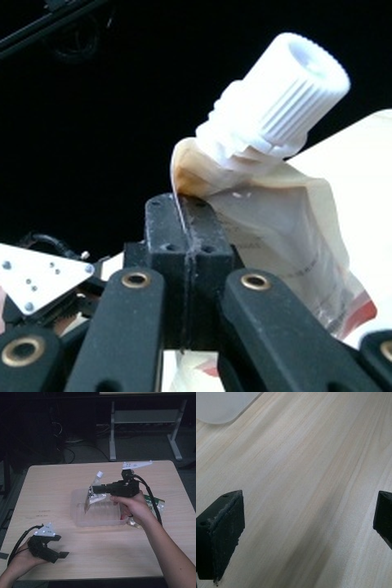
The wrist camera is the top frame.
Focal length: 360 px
Compute the depth of the spouted pouch @ (276, 213) in camera coordinates.
13.4 centimetres.
Distance between the spot at (216, 183) and the white screw cap @ (276, 93) please
3.6 centimetres.
Is the gap between the camera and the white screw cap @ (276, 93) smaller than 5.4 centimetres? Answer yes or no.
No.
Can you tell me which is farther away, the spot at (350, 172) or the spot at (376, 58)?
The spot at (376, 58).
Estimate depth: the spot at (190, 208).
11.2 centimetres.
Checking: how far is the spot at (216, 183) from my camera right now?
11.7 centimetres.
Which object lies further away from the lens, the spot at (216, 178) or the spot at (363, 103)?
The spot at (363, 103).
What is the Euclidean distance between the spouted pouch @ (276, 213) and the spot at (190, 208)?
3.7 centimetres.
